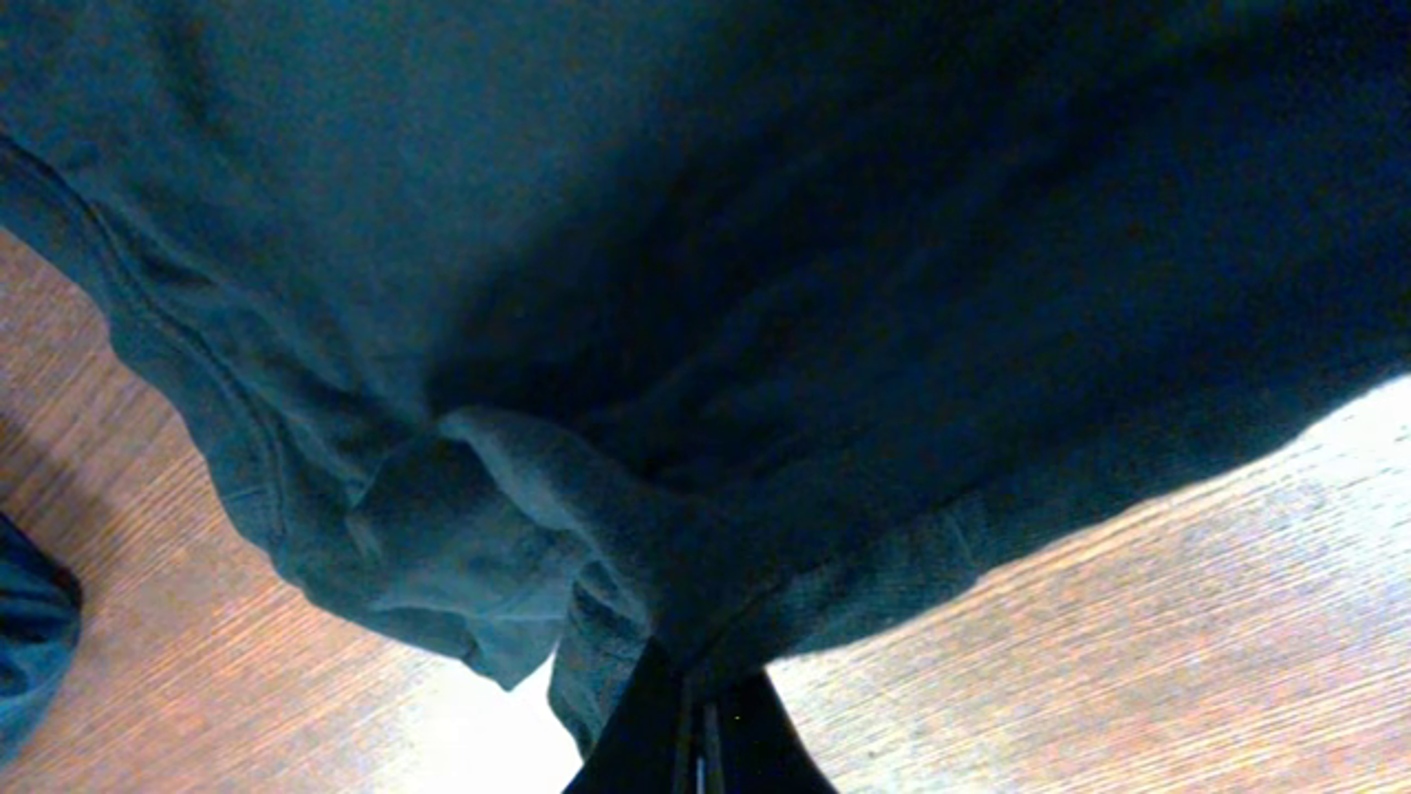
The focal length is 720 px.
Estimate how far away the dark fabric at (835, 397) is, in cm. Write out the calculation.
Physical size ≈ 29.2 cm
Endpoints: (168, 397), (1352, 397)
Size in pixels = 1352 − 168 = 1184 px
Distance = focal length × physical size / size in pixels = 720 × 29.2 / 1184 = 17.8 cm
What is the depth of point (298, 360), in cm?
19.6
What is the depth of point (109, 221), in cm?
19.0
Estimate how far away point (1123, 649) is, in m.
0.181
